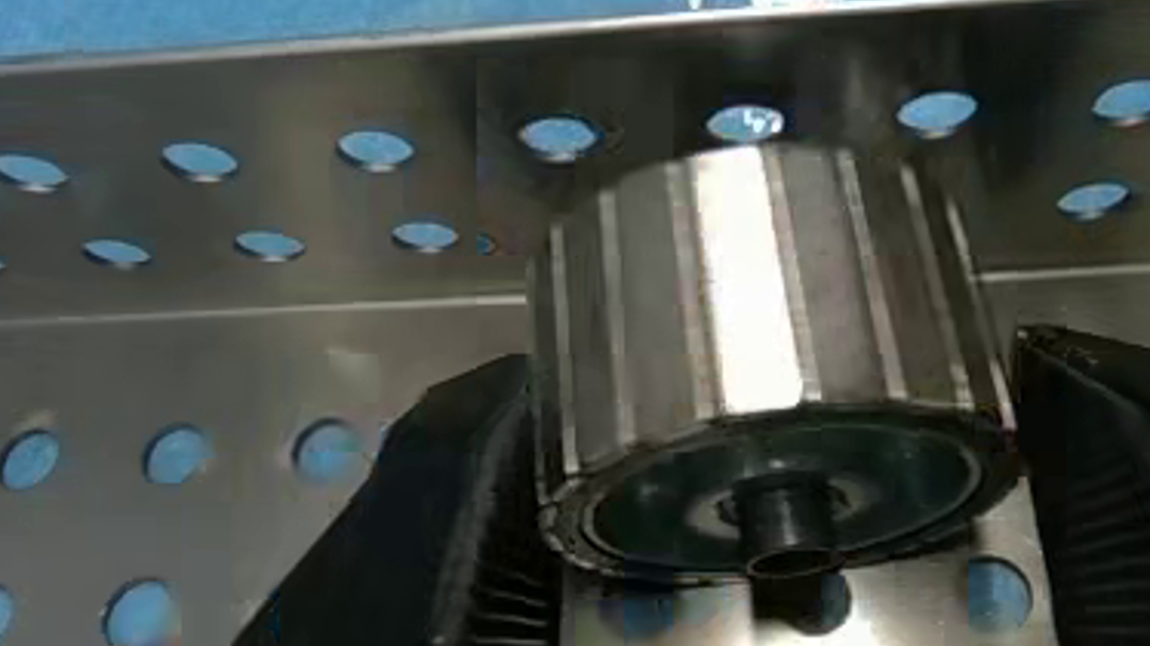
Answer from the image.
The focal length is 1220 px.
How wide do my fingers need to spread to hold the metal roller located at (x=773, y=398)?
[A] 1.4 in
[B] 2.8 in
[A]
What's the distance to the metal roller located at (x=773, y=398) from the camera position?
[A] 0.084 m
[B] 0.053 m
[A]
